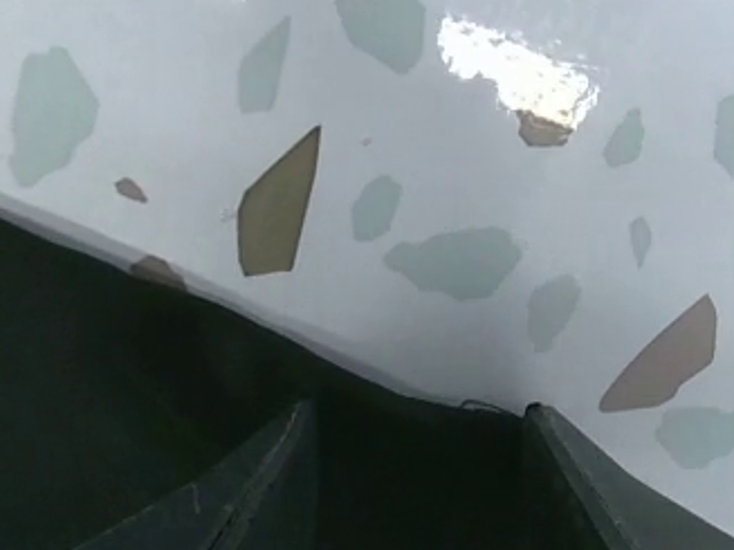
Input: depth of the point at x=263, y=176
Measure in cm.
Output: Around 14.6 centimetres.
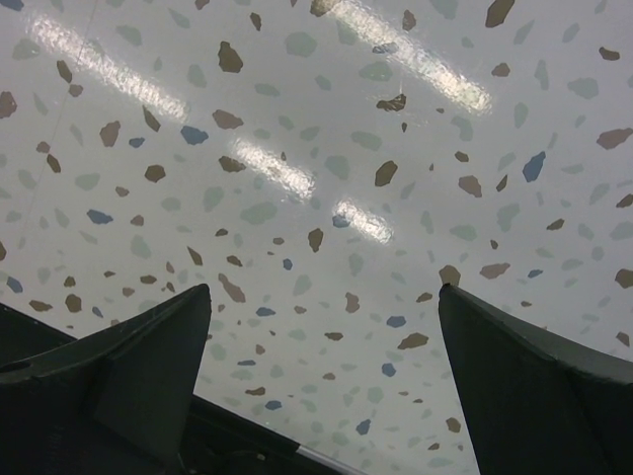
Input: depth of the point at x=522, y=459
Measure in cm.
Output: Around 8.5 centimetres.
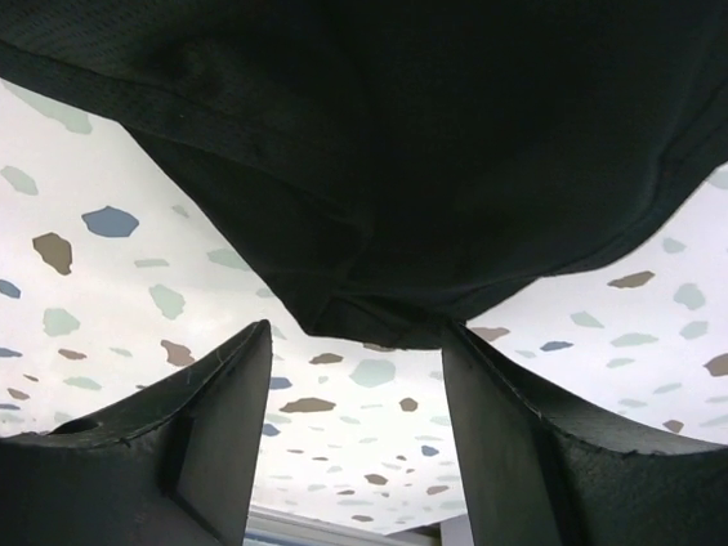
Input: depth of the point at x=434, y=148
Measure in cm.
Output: Around 11.1 centimetres.
